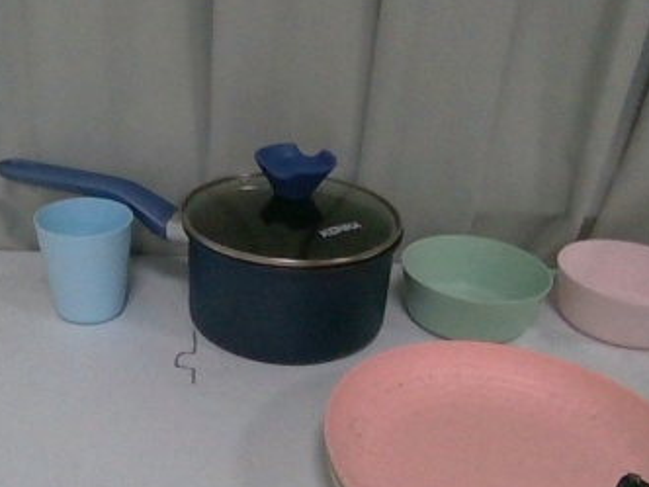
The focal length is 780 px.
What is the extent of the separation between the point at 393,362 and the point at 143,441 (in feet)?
0.575

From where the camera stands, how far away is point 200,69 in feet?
2.064

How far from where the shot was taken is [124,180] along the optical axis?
0.632 meters

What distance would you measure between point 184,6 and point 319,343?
0.897 feet

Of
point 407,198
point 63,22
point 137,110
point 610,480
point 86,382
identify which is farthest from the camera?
point 407,198

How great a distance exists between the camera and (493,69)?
642mm

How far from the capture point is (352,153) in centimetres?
67.8

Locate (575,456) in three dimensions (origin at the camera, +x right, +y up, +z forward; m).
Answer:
(0.155, -0.134, 0.503)

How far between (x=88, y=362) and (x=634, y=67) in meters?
0.477

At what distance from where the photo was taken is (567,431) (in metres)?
0.525

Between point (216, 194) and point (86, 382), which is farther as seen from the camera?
point (216, 194)

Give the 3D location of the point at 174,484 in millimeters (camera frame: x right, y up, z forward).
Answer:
(-88, -143, 447)

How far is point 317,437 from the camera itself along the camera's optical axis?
19.82 inches

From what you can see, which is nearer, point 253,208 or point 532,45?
point 253,208

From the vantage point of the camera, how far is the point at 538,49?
659mm

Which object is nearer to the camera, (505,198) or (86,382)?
(86,382)

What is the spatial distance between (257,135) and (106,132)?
12.4 cm

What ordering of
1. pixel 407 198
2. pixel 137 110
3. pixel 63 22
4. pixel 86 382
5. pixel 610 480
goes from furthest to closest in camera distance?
pixel 407 198, pixel 137 110, pixel 63 22, pixel 86 382, pixel 610 480

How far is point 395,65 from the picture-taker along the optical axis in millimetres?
630

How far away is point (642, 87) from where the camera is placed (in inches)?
27.15

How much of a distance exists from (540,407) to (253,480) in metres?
0.207

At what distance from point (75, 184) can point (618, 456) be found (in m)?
0.441

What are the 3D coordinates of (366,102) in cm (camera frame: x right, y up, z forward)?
(3.1, 11.3, 65.7)
